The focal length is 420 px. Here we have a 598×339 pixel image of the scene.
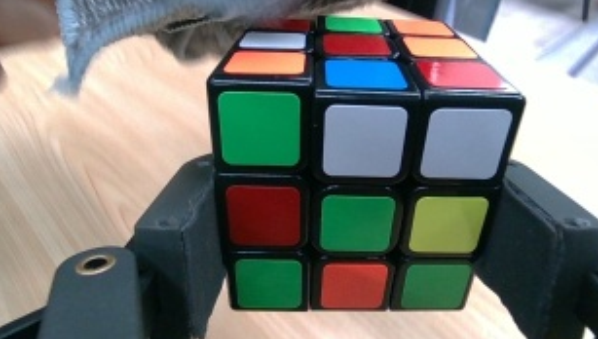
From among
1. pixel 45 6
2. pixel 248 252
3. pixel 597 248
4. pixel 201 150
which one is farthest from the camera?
pixel 201 150

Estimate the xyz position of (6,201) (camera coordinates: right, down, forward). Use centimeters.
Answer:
(-17.8, 1.9, 26.4)

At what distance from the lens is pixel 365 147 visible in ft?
0.254

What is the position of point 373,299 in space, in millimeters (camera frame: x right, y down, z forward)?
(17, 29, 96)

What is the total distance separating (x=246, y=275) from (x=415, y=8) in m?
1.460

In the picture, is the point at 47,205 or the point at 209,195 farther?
the point at 47,205

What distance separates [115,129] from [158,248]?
289 millimetres

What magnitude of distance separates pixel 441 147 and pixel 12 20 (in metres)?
0.174

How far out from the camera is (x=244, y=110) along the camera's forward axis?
0.247 ft

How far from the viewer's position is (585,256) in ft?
0.219

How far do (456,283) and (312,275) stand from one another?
1.26 inches

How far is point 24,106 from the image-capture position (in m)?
0.344

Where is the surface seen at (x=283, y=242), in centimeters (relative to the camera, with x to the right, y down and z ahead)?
(-0.3, 1.5, 8.9)

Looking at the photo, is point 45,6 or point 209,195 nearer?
point 209,195

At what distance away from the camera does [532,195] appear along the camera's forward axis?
0.077 metres

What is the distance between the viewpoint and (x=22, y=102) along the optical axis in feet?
1.145

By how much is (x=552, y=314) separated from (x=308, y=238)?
0.046 metres

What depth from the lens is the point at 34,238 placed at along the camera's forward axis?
24.4cm

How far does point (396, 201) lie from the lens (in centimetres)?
8.3

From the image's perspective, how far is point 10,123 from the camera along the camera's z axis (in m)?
0.325

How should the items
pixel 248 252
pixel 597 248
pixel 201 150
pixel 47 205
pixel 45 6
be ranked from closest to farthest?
pixel 597 248 < pixel 248 252 < pixel 45 6 < pixel 47 205 < pixel 201 150

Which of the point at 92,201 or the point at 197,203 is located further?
the point at 92,201
